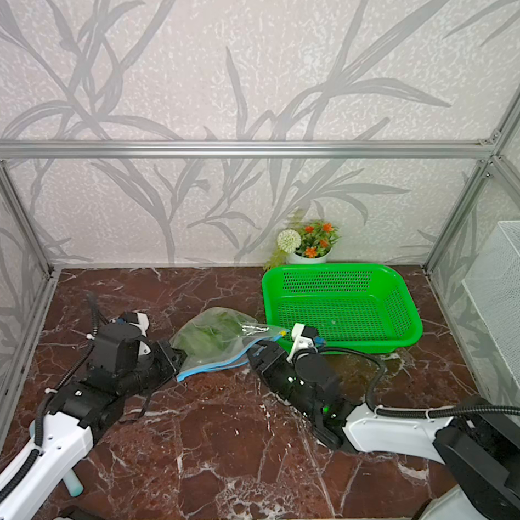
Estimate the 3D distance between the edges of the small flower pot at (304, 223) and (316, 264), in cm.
11.8
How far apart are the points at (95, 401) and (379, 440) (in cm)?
41.4
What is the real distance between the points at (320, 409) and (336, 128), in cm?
65.8
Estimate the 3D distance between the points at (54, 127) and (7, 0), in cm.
24.3
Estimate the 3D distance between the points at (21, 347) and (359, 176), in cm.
101.2
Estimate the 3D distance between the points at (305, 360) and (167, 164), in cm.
62.0
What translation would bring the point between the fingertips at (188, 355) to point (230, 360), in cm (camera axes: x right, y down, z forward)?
8.1, 1.1, 1.0
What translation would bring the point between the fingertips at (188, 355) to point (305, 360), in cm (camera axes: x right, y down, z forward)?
20.5, -0.6, -10.7
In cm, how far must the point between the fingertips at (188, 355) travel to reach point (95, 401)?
25.9
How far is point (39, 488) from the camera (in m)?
0.468
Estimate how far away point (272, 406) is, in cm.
94.5
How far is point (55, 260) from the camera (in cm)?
125.1
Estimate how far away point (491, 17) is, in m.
0.781
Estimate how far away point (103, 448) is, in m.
0.881
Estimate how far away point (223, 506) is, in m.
0.809
